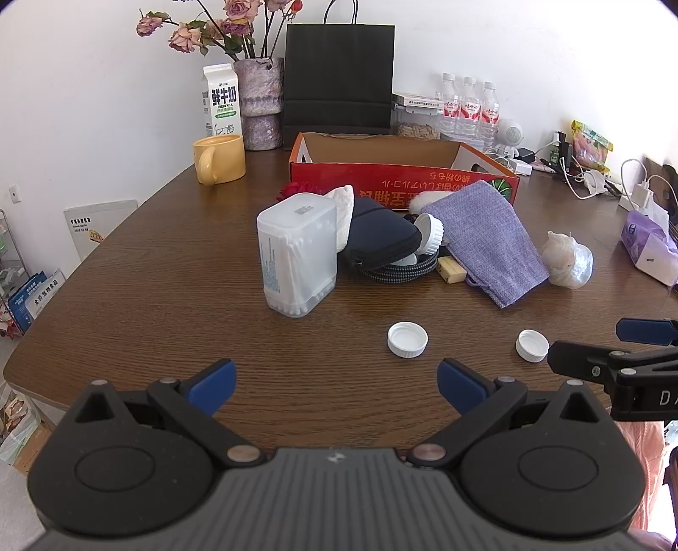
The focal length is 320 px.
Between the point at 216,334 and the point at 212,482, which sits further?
the point at 216,334

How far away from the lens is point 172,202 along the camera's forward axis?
460 mm

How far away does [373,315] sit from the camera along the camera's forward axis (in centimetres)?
25.8

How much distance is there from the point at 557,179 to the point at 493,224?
2.151 ft

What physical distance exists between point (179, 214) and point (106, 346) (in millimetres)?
259

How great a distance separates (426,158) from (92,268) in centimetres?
60.2

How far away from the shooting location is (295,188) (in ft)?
1.158

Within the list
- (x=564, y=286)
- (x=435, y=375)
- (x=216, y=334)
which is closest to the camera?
(x=435, y=375)

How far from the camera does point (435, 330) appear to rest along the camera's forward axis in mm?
245

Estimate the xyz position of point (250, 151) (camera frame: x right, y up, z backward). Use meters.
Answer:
(-0.218, 0.331, -0.726)

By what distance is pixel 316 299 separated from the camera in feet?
0.870

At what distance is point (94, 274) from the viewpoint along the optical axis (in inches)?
11.75

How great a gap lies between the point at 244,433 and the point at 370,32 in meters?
0.765

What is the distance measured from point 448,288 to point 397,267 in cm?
5.5

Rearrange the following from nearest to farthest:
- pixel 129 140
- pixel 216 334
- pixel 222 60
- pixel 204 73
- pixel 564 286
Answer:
pixel 216 334 < pixel 564 286 < pixel 204 73 < pixel 222 60 < pixel 129 140

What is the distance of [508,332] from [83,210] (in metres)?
1.343

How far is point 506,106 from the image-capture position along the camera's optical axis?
70.8cm

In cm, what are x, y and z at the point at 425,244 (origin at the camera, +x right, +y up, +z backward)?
(8.1, 3.6, -28.1)

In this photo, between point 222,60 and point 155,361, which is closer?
point 155,361

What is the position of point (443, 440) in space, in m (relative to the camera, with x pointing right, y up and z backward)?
(0.024, -0.036, -0.063)

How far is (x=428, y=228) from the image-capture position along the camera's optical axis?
11.13 inches

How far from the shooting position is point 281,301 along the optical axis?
248 millimetres
